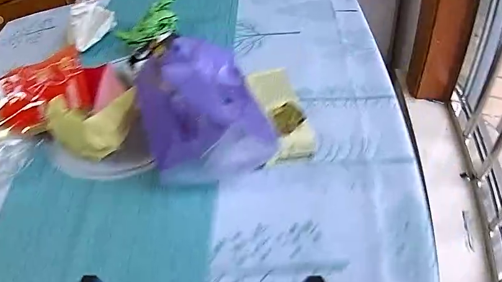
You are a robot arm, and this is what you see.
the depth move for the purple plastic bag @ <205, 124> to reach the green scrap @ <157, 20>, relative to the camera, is farther
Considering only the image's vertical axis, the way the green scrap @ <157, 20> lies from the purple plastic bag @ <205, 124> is up.
